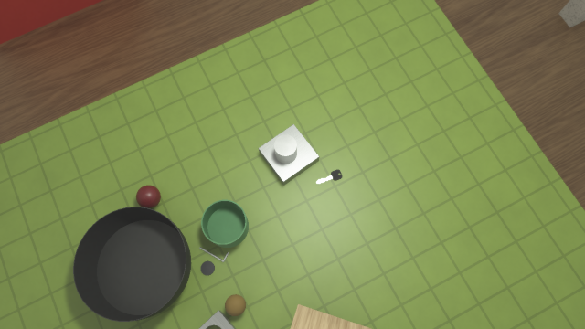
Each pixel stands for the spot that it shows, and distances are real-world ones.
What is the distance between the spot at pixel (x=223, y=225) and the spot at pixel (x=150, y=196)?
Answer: 13.8 centimeters
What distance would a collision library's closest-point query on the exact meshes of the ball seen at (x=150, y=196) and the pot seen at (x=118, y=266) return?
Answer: 1.1 centimeters
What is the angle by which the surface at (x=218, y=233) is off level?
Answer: 0 deg
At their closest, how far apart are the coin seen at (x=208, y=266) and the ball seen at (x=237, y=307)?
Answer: 5.4 centimeters
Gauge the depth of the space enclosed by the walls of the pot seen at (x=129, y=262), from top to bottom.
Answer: 7.2 centimeters
